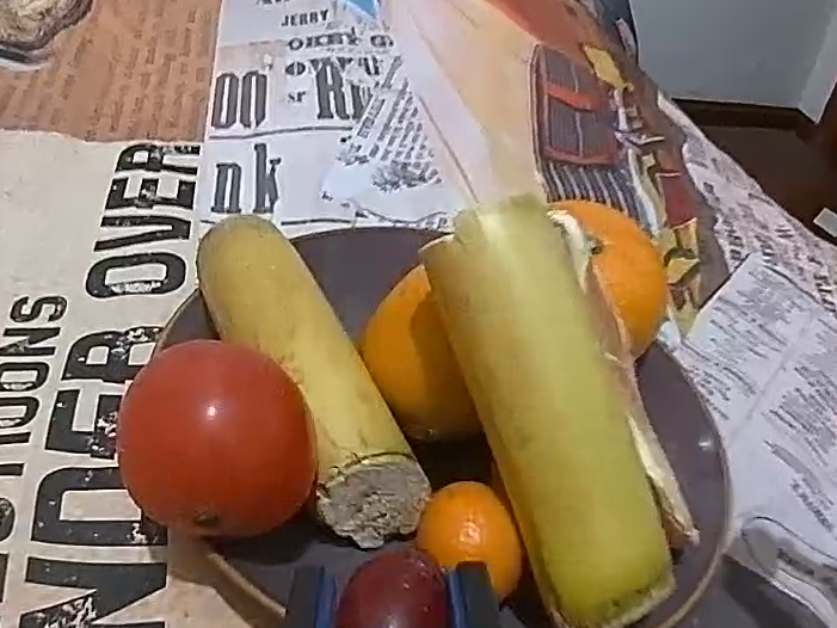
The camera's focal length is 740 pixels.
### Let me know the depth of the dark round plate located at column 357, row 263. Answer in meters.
0.284m

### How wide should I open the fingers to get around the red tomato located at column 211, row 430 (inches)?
1.8in

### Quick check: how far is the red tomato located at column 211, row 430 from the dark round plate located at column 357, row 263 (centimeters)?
14.2cm

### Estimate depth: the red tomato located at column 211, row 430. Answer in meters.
0.158m

